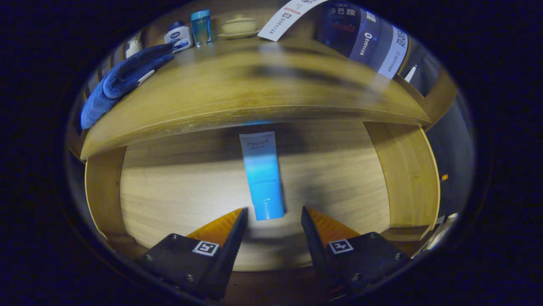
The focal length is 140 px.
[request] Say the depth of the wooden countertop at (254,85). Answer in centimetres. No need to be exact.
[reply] 7 centimetres
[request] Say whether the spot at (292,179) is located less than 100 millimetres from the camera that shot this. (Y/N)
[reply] N
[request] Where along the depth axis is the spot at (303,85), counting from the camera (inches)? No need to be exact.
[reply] 3 inches
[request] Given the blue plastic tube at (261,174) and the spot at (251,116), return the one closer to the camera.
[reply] The spot at (251,116)
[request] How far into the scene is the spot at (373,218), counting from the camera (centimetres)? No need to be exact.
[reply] 16 centimetres
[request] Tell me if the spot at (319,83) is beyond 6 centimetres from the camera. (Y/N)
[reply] Y
